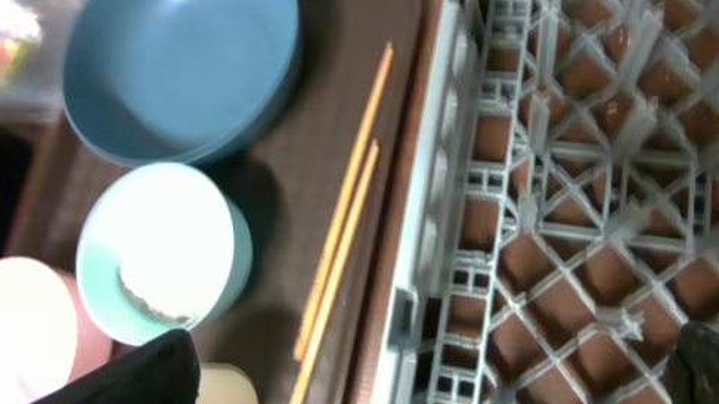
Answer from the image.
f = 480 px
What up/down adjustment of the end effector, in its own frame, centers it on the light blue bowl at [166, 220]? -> You'd move 3.8 in down.
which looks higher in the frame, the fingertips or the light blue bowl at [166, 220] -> The light blue bowl at [166, 220] is higher in the frame.
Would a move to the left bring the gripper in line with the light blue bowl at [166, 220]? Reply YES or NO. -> YES
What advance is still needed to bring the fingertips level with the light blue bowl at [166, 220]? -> It's 9.7 in.
